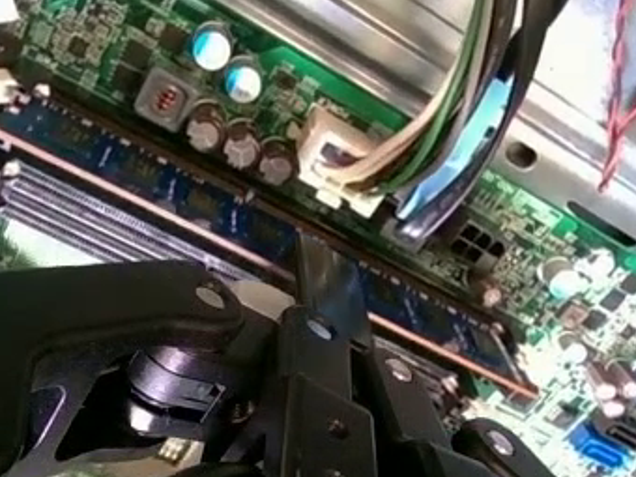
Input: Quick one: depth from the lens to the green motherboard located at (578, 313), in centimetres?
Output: 20.7 cm
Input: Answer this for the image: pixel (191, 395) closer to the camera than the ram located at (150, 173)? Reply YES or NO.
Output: YES
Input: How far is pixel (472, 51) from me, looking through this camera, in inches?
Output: 4.8 in
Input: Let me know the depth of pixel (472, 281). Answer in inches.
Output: 7.7 in
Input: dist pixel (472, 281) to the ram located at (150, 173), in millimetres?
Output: 88 mm
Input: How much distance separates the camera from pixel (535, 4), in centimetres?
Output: 13.6 cm
